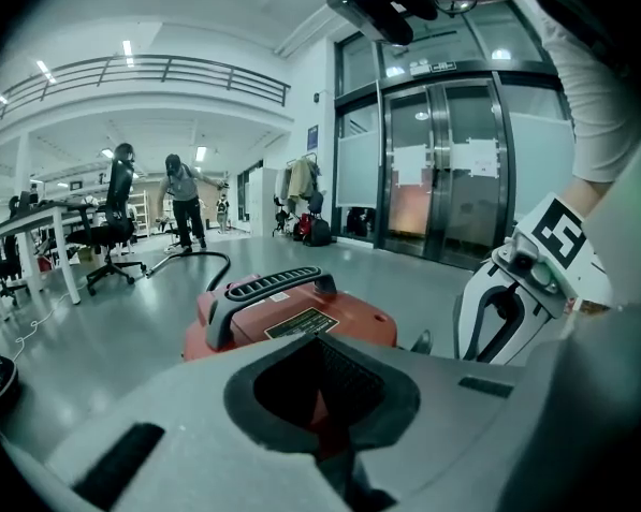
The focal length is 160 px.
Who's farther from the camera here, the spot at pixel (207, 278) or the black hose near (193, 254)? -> the black hose near (193, 254)
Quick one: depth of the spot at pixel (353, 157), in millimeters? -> roughly 2533 millimeters
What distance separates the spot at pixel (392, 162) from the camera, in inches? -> roughly 81.3 inches
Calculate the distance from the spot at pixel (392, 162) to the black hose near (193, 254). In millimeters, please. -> roughly 3057 millimeters
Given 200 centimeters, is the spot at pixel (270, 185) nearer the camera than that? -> nope
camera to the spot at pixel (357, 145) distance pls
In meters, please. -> roughly 2.431 meters
